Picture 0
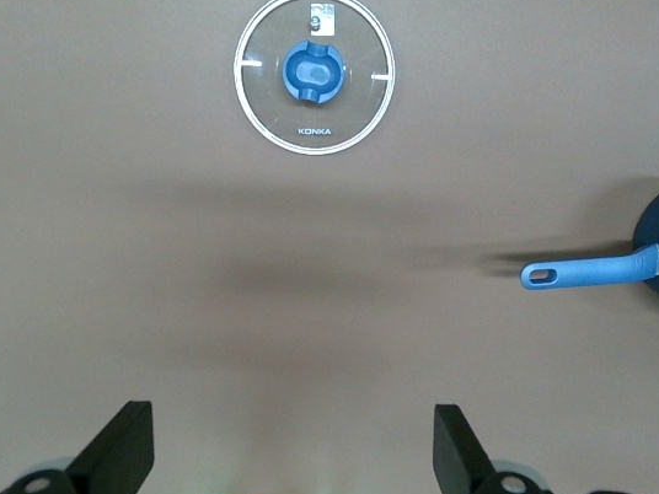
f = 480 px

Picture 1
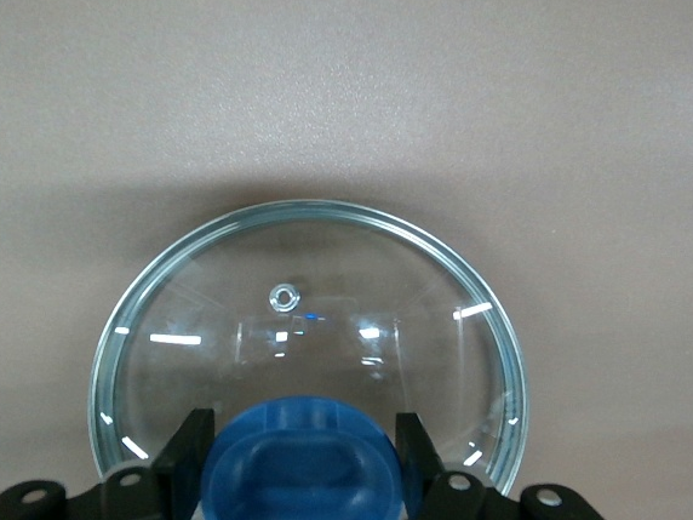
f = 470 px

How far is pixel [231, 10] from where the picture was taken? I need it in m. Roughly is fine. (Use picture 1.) The depth of pixel [231, 10] is 0.17 meters.
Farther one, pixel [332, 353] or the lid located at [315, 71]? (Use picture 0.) Depth comparison of pixel [332, 353] and the lid located at [315, 71]: the farther is pixel [332, 353].
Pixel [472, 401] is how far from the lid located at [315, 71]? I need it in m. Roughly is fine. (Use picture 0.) Going straight from the lid located at [315, 71] to pixel [472, 401] covers 0.46 meters.
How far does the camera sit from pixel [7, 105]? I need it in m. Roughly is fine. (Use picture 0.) The depth of pixel [7, 105] is 0.51 meters.
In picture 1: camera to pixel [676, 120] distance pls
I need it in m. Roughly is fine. Pixel [676, 120] lies at roughly 0.19 meters from the camera.
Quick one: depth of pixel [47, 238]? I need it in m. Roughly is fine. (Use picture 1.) Seen from the camera, pixel [47, 238] lies at a depth of 0.18 meters.
